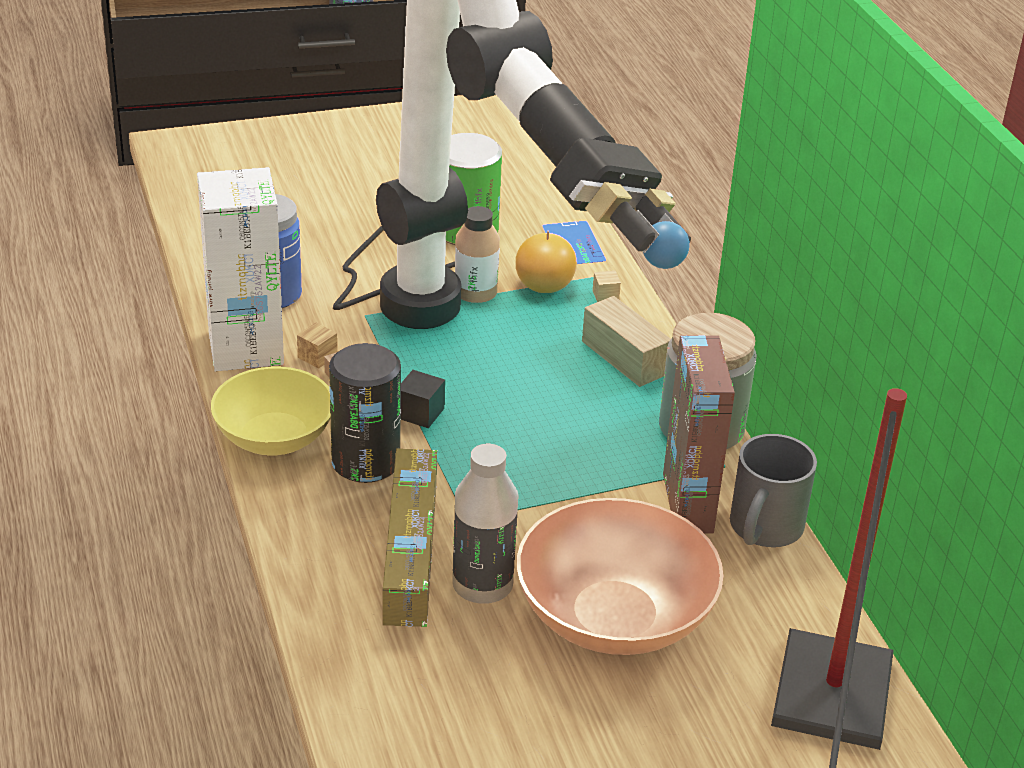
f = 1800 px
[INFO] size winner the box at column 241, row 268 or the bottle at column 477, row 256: box
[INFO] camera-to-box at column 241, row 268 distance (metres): 1.77
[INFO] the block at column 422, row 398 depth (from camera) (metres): 1.76
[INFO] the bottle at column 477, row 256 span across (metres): 0.05
